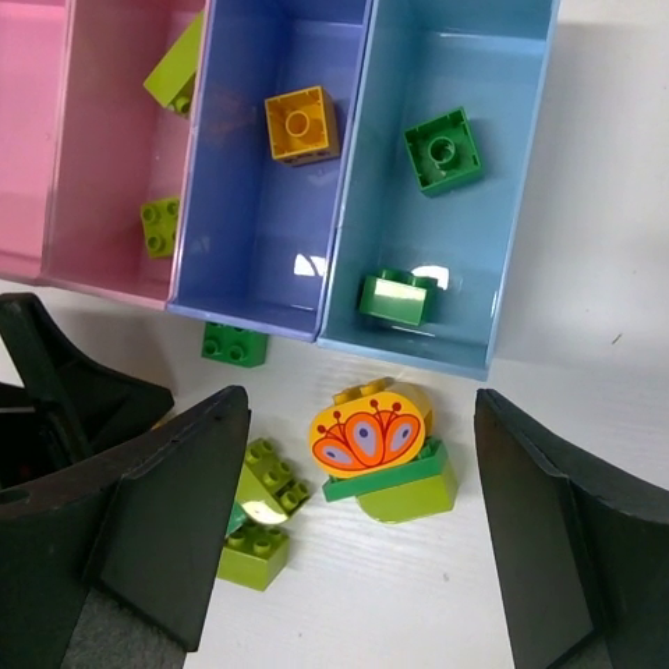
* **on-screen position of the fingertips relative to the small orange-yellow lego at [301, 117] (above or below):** below
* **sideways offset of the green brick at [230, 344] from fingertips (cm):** left 8
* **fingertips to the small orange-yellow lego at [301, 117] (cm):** 19
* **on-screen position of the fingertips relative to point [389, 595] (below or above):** above
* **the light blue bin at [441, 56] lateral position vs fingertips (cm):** right 4
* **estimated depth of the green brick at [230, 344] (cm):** 31
